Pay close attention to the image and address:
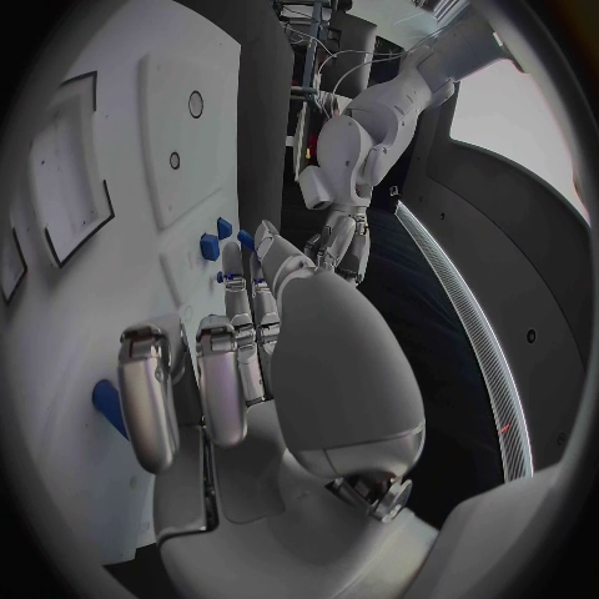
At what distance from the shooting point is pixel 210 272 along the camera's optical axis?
7.71 inches

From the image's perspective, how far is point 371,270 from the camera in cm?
128.1

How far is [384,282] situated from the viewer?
3.989 ft

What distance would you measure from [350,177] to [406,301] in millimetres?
1236

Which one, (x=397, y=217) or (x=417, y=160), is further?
(x=397, y=217)

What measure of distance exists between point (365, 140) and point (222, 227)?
0.203 m

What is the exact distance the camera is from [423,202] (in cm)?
170.8

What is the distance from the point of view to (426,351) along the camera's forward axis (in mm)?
870

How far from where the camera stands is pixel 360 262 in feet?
0.807

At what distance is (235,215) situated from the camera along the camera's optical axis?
23.7cm

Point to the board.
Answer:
(189,112)

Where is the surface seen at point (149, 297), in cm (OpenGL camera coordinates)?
(-11.9, 0.1, -10.6)

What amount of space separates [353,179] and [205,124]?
7.22 inches

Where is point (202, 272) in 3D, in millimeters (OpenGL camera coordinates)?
(-108, 25, -178)

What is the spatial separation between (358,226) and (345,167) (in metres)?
0.072

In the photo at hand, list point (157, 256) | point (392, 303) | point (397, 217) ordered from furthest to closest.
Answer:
point (397, 217) > point (392, 303) > point (157, 256)

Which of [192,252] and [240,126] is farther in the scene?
[240,126]

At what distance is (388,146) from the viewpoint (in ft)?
0.580
